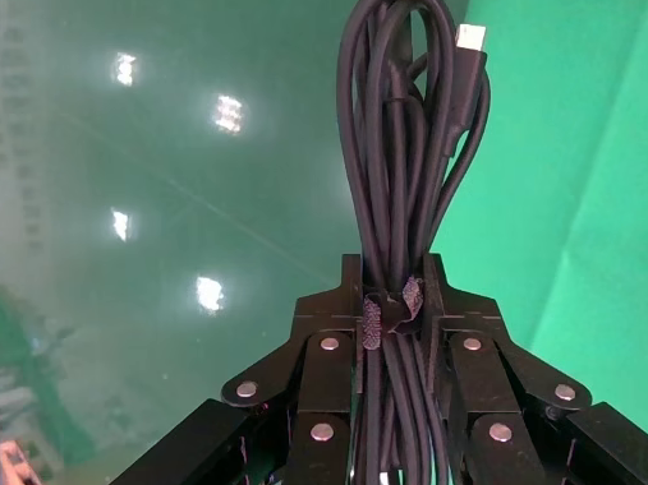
How far is the point at (520, 366) from me, looking through this camera?
[A] 26 mm [B] 54 mm [C] 114 mm [D] 12 mm
Answer:
[C]
What distance is there between the point at (359, 306) and the point at (520, 366)?
[A] 43 mm [B] 7 mm [C] 13 mm [D] 24 mm
Answer:
[A]
How much extra distance from the camera does the point at (398, 106) have compared with the point at (589, 453)?
[A] 55 mm [B] 39 mm [C] 28 mm [D] 77 mm
Answer:
[A]
How far is the point at (283, 281) from me, looking through this camera?
[A] 802 mm [B] 366 mm [C] 542 mm
Answer:
[C]
Which sits in front relative to the camera, the point at (359, 306) or the point at (249, 152)?
[A] the point at (359, 306) [B] the point at (249, 152)
Answer:
[A]
